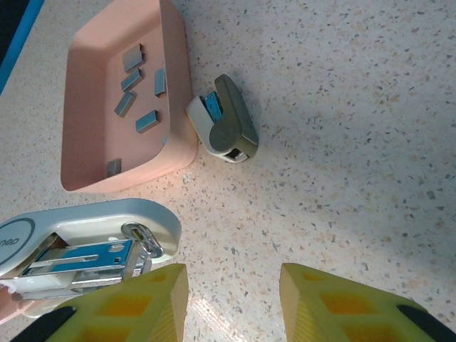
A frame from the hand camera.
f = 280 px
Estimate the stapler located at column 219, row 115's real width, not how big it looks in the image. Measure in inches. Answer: 1.6 inches
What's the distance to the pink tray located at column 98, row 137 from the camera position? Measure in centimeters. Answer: 29.1 centimeters
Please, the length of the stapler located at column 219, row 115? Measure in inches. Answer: 2.3 inches
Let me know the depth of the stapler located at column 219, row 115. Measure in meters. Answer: 0.203 meters
